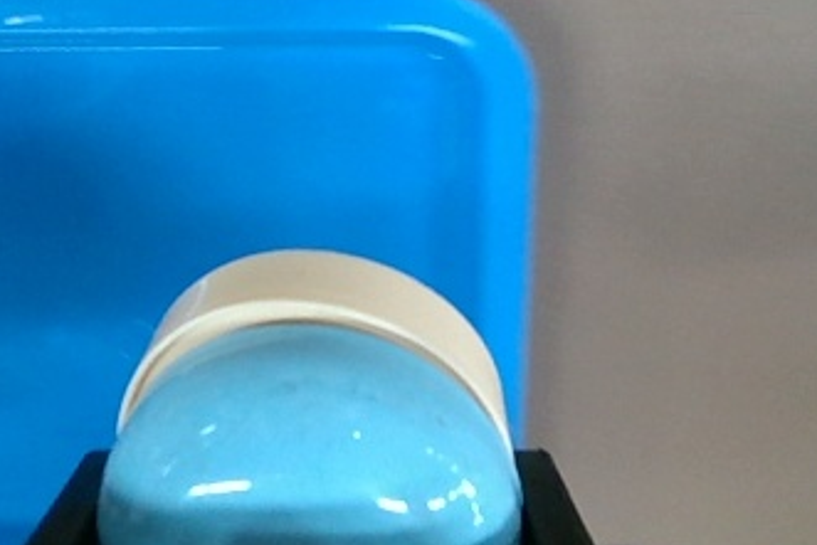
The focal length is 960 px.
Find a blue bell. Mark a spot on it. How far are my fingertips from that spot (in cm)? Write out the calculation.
Where the fingertips would meet: at (318, 489), depth: about 16.4 cm
Blue bell: at (299, 506), depth: about 11.3 cm
Forward = object depth - fingertip depth = 11.3 - 16.4 = -5.1 cm
Right of the fingertips: about 0.1 cm
Down from the fingertips: about -1.7 cm
Distance = sqrt(forward^2 + right^2 + down^2) = sqrt((-5.1)^2 + 0.1^2 + (-1.7)^2) = 5.4 cm
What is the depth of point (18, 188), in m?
0.331
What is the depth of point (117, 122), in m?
0.322
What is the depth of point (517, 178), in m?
0.292
